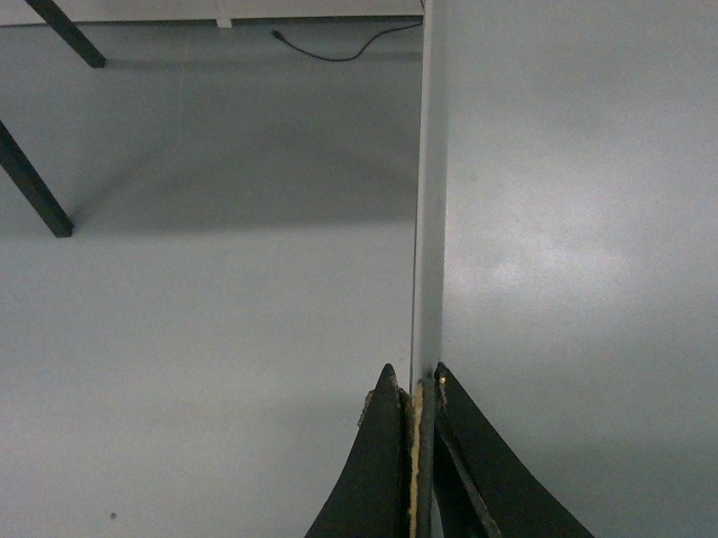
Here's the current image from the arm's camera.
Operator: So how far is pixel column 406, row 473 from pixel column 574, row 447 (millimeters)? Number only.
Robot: 44
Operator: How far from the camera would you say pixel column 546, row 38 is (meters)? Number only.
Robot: 0.135
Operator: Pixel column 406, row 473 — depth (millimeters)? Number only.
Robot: 77
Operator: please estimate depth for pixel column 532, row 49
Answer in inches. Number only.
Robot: 5.3
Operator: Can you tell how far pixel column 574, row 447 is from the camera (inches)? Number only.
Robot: 3.8
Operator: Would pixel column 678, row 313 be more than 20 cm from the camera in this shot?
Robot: Nope.
